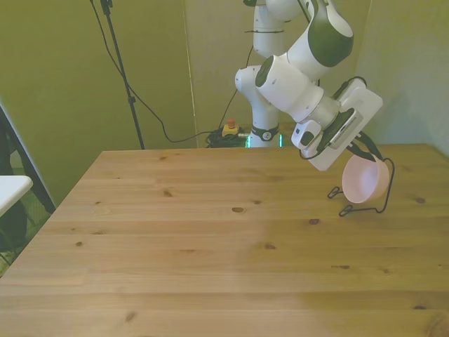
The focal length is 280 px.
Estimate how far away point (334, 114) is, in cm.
57.0
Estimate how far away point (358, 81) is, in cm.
58.3
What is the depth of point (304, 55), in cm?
56.5
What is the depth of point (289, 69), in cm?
55.2
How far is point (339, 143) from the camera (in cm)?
61.4
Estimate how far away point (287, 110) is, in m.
0.582
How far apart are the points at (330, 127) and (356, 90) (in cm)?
8.9
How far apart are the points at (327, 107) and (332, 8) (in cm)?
20.4
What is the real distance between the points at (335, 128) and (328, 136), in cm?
2.2
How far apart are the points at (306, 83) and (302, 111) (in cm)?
5.5
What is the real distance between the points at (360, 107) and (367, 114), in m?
0.023
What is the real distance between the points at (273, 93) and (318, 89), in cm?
9.5
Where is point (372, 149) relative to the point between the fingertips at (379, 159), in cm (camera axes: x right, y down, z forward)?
-2.8, -2.2, -1.9
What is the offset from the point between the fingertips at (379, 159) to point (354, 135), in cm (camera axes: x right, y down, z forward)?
-7.6, -5.1, -3.6
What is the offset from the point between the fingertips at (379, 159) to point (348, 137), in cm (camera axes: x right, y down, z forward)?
-8.9, -4.7, -3.6
